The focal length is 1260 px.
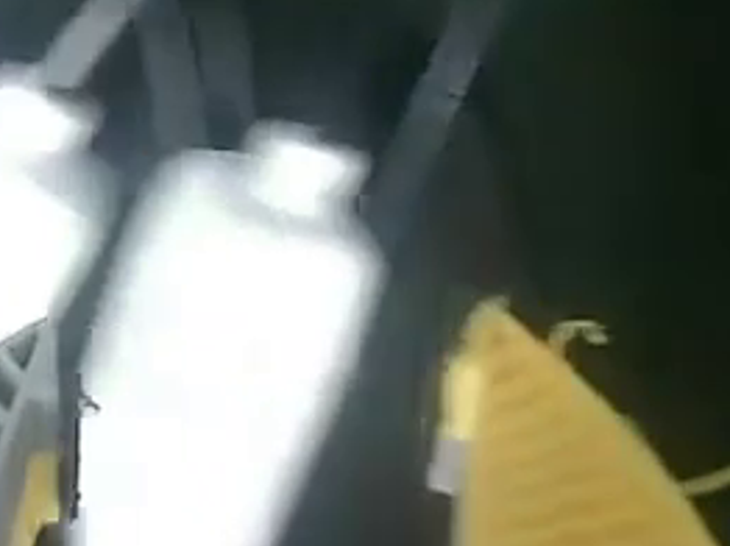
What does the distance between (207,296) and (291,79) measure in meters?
0.030

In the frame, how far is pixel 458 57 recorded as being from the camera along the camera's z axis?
6.37 inches

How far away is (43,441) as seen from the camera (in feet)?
0.367

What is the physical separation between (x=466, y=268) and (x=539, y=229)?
0.011 meters

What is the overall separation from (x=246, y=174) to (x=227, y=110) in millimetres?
12

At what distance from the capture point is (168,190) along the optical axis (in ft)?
0.497

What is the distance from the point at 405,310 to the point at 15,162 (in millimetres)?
61

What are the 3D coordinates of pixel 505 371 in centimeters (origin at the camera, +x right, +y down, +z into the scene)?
(1.3, 0.9, 12.5)

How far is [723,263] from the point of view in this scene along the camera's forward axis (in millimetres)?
184

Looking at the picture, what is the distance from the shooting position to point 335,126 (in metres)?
0.164

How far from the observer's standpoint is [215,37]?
0.156 metres

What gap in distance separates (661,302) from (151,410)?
7.5 cm

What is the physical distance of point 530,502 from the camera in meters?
0.108

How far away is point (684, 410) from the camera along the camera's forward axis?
0.642ft

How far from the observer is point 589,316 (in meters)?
0.185

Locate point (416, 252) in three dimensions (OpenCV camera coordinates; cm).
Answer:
(0.7, -0.3, 17.6)

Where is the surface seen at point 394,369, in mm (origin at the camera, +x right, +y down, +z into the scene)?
(4, 14, 185)

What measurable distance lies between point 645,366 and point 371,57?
6.4cm
